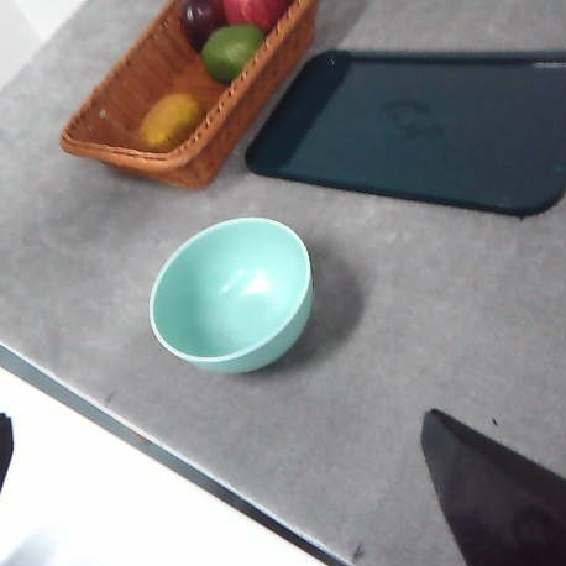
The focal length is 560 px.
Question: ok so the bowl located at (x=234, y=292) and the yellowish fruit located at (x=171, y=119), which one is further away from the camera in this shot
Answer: yellowish fruit

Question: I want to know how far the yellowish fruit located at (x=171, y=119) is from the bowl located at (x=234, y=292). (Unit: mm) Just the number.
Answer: 198

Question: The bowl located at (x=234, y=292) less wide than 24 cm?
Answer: yep

